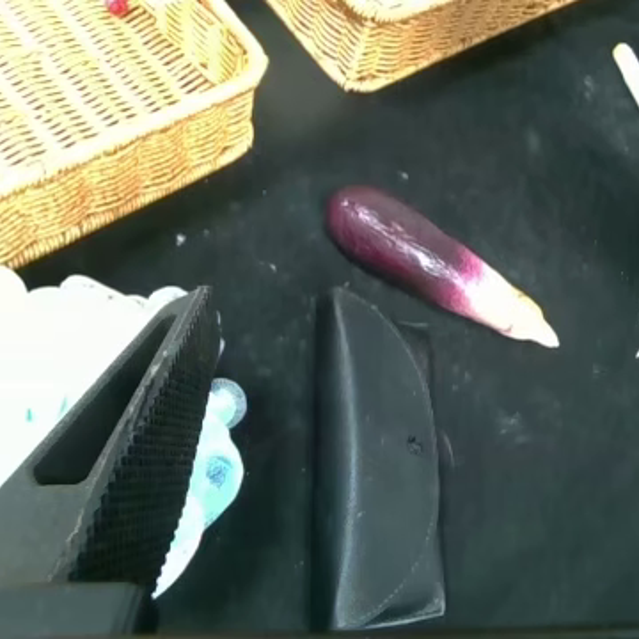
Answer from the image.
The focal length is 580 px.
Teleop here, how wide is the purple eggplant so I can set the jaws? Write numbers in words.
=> Four centimetres
